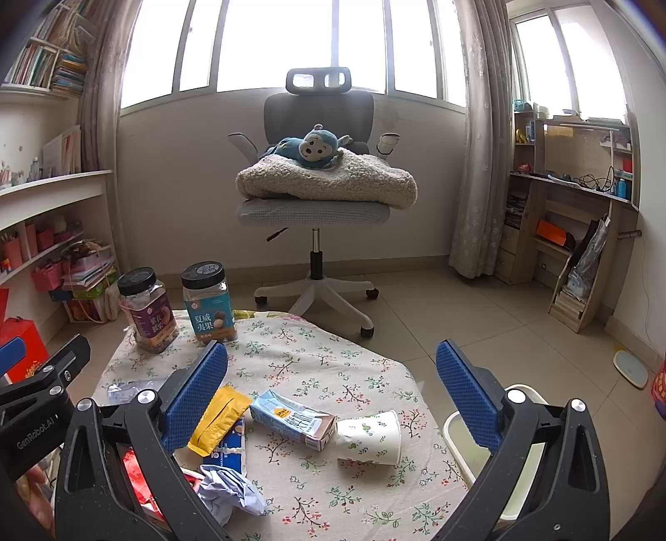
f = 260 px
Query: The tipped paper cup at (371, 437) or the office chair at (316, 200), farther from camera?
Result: the office chair
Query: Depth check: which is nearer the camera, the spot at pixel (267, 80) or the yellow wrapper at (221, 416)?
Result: the yellow wrapper at (221, 416)
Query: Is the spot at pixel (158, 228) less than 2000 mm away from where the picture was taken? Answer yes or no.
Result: yes
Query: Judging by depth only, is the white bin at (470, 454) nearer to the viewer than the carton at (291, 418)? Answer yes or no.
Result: no
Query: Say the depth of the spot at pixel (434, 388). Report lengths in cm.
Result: 70.3 cm
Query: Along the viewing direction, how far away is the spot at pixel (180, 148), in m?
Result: 1.039 m
